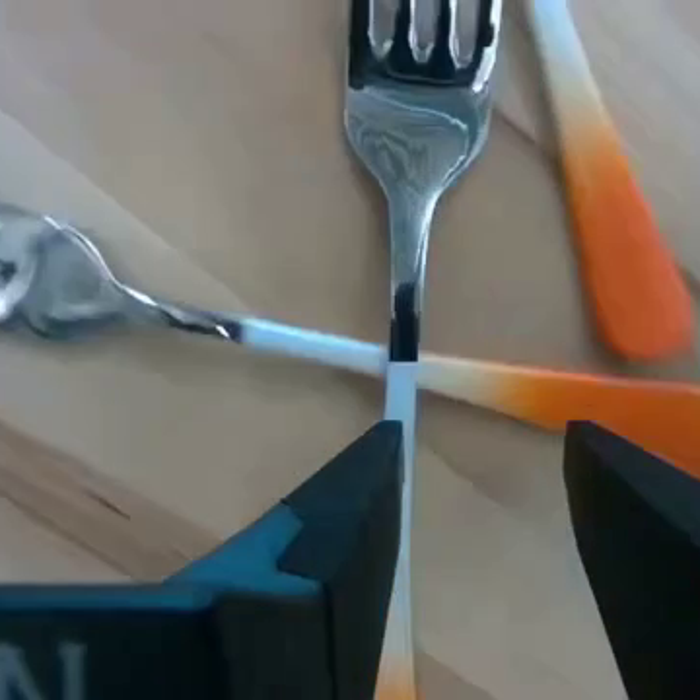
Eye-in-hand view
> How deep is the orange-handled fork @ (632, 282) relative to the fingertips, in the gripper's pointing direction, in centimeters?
2 centimeters
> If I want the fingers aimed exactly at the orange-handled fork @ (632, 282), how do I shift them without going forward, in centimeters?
3 centimeters to the right; 3 centimeters up
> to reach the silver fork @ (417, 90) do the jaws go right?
no
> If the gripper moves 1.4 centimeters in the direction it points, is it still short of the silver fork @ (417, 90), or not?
yes
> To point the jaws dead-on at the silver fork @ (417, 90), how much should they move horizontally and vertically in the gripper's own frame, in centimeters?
1 centimeter to the left; 6 centimeters up
